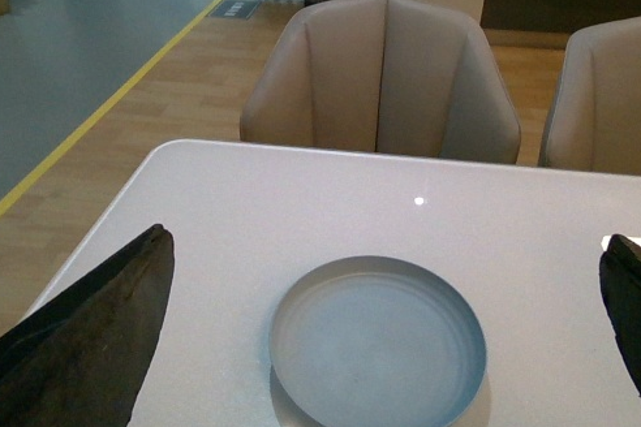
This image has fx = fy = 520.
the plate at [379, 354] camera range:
48.1 cm
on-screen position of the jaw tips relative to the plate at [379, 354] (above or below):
above
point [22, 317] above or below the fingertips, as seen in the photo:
below
